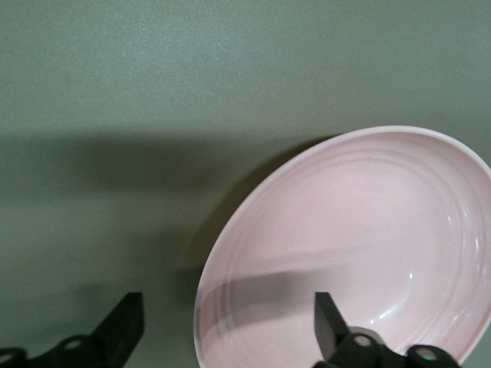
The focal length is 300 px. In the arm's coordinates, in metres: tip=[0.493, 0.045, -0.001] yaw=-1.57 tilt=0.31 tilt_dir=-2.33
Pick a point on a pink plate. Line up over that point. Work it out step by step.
Pink plate: pixel (360, 222)
Going straight down, the gripper lands at: (228, 295)
Gap right in the image: about 0.081 m
Gap up in the image: about 0.034 m
Image right, in the arm's axes = (cos(yaw), sin(yaw)) = (cos(-1.57), sin(-1.57)) = (0.001, -1.000)
Image up, in the arm's axes = (-sin(yaw), cos(yaw)) = (1.000, 0.001)
Move = gap right * image right + gap up * image up = 0.081 * (0.001, -1.000) + 0.034 * (1.000, 0.001) = (0.034, -0.081) m
New position = tip + move = (0.493, 0.045) + (0.034, -0.081) = (0.527, -0.036) m
Distance to move = sqrt(0.034^2 + (-0.081)^2) = 0.088 m
Lined up already (within 0.02 m)? 0.088 >= 0.02, so no
